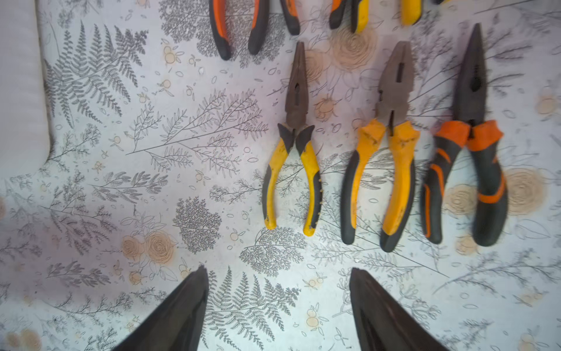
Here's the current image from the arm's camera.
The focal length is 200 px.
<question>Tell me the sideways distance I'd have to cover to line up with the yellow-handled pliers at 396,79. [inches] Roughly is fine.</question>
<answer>Right by 4 in</answer>
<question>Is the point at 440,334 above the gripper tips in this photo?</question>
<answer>No</answer>
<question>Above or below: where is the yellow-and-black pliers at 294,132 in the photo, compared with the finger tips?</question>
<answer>Above</answer>
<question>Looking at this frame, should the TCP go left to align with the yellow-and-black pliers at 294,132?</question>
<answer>No</answer>
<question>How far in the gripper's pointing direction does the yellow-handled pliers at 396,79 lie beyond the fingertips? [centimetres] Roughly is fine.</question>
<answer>11 cm</answer>
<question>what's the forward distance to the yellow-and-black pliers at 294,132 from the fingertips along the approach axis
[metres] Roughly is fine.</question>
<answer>0.11 m</answer>
